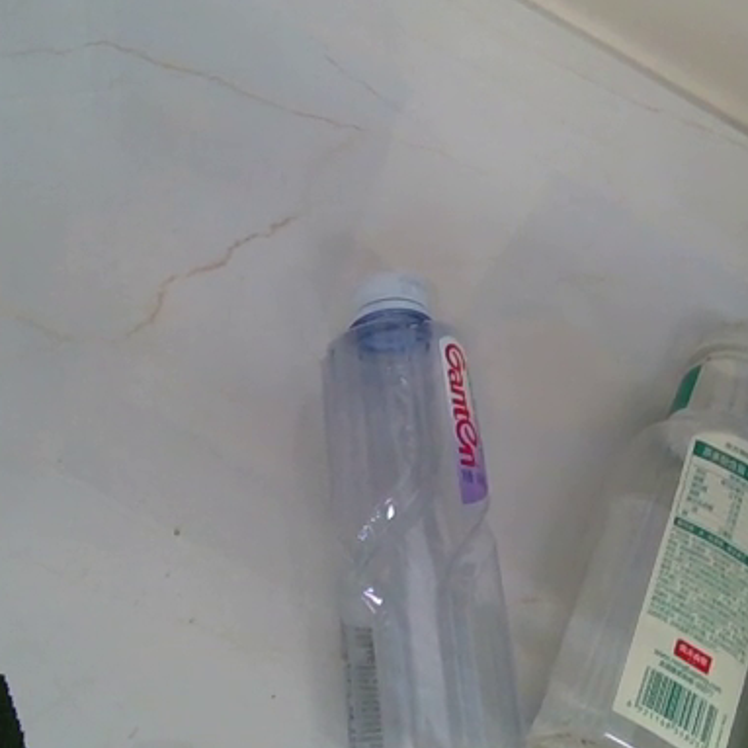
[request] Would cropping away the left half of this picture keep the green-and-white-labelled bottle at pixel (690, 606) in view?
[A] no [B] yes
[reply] [B] yes
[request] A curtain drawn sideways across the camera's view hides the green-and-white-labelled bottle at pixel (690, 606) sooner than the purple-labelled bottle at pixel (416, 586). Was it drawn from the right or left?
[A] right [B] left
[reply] [A] right
